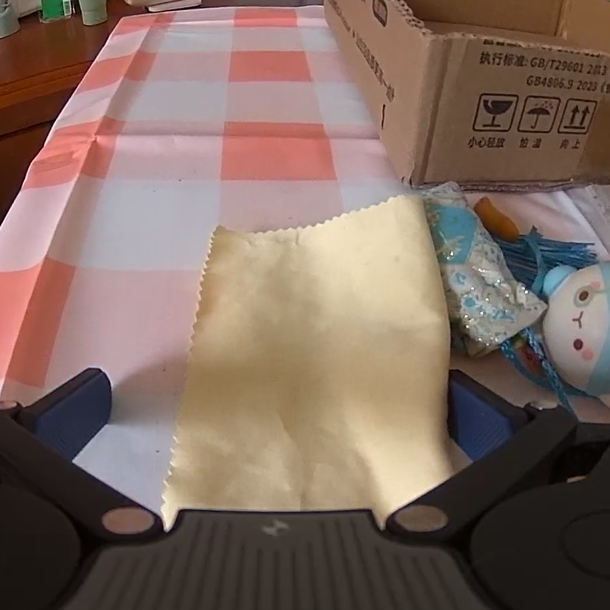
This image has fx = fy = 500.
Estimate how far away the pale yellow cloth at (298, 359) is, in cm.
15.3
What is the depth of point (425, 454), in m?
0.117
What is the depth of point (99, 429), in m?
0.134
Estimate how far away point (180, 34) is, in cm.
38.0
